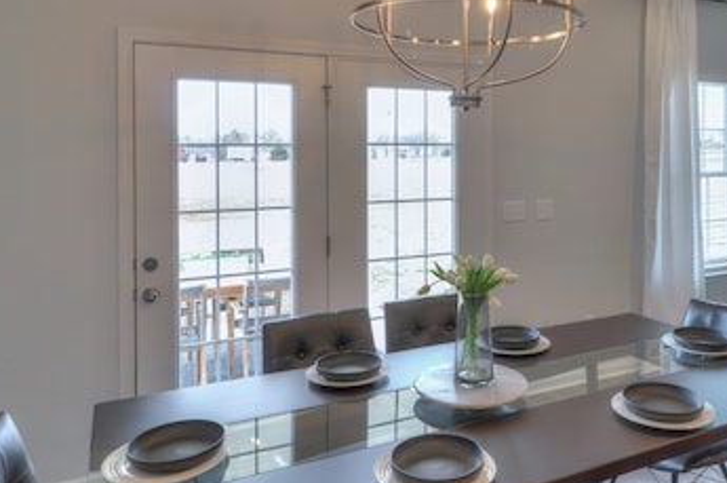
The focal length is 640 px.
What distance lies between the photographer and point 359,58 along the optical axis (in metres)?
3.34

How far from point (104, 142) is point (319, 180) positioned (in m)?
0.98

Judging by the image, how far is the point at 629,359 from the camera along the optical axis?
7.12 ft

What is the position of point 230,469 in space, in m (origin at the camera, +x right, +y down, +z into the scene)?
(-0.30, 0.52, 1.61)

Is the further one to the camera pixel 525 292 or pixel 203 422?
pixel 525 292

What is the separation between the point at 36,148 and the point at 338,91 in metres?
1.36

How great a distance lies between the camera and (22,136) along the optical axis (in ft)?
9.58

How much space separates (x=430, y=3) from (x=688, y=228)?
2350 mm

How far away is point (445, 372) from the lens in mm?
2068

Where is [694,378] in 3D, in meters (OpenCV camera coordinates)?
(1.06, 0.44, 1.97)

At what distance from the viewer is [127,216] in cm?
307

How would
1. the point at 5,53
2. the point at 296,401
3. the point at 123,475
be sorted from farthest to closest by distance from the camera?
1. the point at 5,53
2. the point at 296,401
3. the point at 123,475

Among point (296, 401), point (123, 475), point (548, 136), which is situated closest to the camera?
point (123, 475)

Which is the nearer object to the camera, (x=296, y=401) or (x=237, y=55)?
(x=296, y=401)

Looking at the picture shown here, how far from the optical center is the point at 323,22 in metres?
3.28

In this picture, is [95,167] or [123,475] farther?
[95,167]

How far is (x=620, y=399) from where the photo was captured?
1786mm

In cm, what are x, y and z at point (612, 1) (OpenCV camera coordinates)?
(164, -159, 390)

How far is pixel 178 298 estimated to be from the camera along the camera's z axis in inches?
126

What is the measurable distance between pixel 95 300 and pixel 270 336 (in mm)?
1090

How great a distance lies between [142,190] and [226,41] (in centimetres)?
80

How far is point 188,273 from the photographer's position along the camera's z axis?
126 inches

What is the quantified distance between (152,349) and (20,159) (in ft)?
3.30
